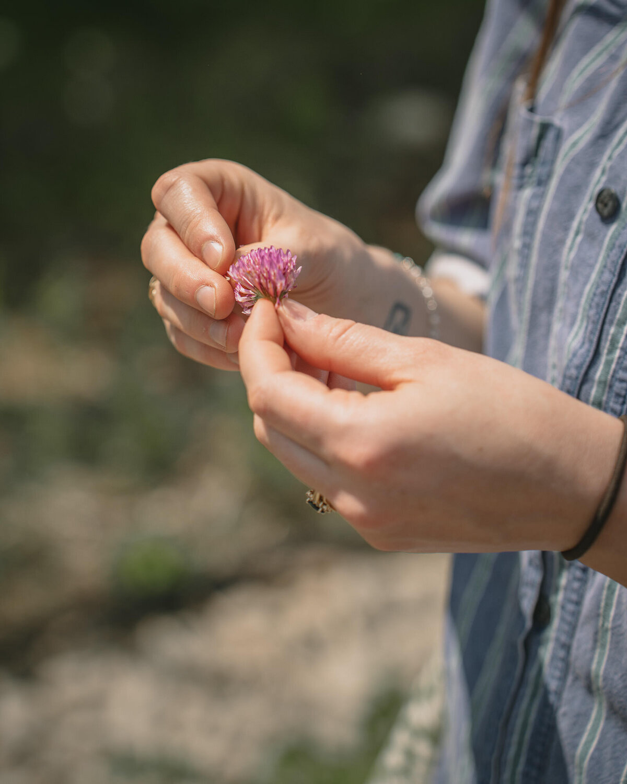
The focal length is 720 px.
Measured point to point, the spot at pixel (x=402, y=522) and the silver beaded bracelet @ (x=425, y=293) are 6.1 inches apart.
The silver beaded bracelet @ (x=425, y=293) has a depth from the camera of 13.6 inches.
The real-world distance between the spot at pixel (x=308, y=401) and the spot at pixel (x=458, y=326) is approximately 6.4 inches.
